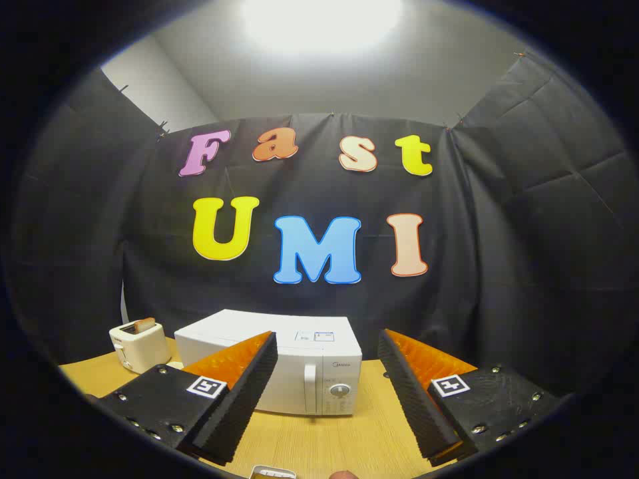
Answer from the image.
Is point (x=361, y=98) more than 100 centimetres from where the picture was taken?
Yes.
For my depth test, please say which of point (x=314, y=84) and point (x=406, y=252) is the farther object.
point (x=314, y=84)
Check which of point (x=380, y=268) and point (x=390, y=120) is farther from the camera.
point (x=390, y=120)
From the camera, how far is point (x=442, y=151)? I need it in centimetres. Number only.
86.9
